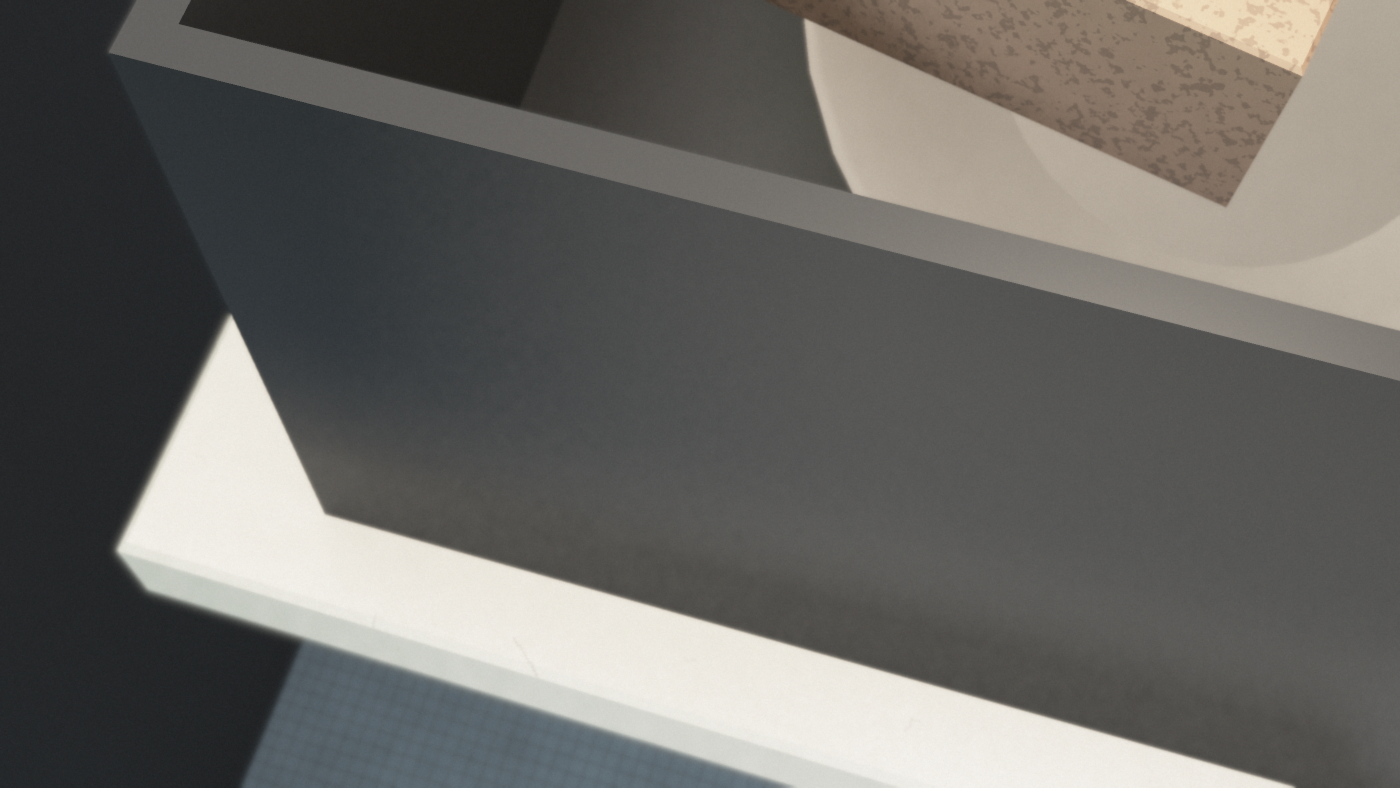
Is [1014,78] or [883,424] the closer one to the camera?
[883,424]

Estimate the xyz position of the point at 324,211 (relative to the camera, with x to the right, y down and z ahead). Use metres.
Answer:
(-0.057, -0.028, 0.268)

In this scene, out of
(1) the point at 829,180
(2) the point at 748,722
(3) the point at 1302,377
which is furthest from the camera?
(1) the point at 829,180

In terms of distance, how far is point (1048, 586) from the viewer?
12.45 inches

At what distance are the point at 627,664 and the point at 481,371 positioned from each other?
0.10 m

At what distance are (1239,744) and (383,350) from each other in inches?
7.51

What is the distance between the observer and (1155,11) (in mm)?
269

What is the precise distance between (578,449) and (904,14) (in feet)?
0.32

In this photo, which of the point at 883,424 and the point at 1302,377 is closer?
the point at 1302,377

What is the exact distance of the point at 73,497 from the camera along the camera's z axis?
912 mm

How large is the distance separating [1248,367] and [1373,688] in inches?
4.35

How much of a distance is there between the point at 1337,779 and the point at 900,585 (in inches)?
4.14

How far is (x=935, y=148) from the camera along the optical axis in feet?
1.20

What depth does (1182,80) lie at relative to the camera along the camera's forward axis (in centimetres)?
27.9

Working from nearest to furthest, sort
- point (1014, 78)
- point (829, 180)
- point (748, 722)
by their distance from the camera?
1. point (1014, 78)
2. point (748, 722)
3. point (829, 180)

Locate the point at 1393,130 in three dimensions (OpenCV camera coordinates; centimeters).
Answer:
(14.9, -5.7, 38.0)

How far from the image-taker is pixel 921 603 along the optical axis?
13.43 inches

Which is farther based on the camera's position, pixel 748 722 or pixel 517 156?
pixel 748 722

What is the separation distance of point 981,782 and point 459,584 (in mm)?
121

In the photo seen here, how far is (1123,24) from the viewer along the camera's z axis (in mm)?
275

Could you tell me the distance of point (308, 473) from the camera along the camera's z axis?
1.234ft

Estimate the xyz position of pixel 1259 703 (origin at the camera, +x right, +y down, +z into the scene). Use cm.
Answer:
(10.7, 5.9, 33.7)

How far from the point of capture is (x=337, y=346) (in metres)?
0.31
